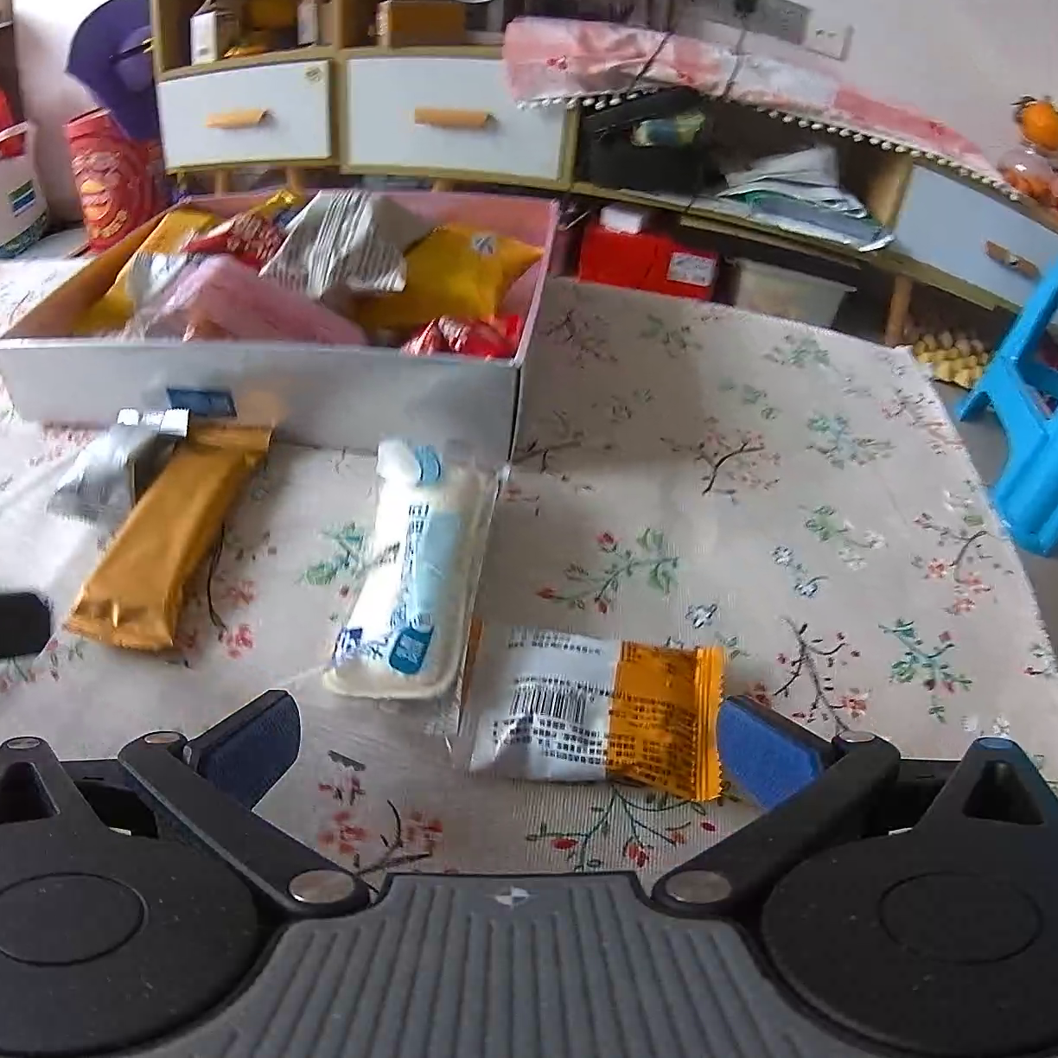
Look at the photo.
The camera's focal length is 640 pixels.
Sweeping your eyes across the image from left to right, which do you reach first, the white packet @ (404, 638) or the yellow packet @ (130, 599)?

the yellow packet

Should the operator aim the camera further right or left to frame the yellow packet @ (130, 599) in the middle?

left

